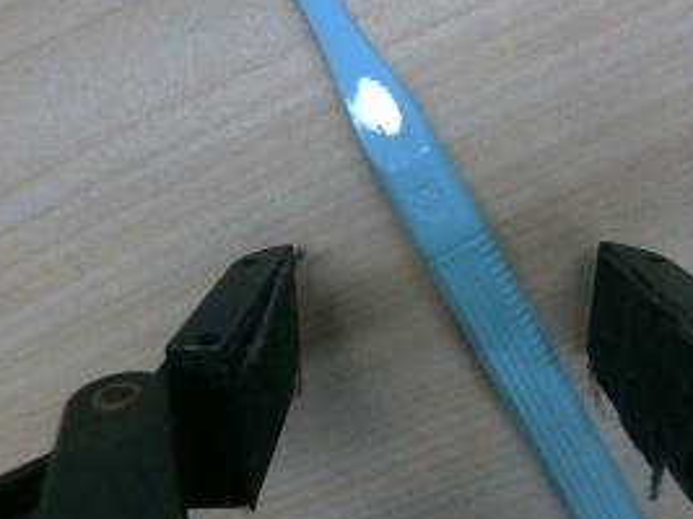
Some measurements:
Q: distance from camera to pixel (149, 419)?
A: Maybe 6.1 cm.
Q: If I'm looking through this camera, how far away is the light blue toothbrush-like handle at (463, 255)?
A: It's about 10.4 cm away.
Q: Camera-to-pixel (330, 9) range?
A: About 9.9 cm from the camera.
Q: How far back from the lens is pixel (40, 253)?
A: 11.6 cm from the camera.
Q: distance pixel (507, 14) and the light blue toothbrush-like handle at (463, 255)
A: 4.5 cm
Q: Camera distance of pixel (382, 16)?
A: Somewhere near 10.1 cm.
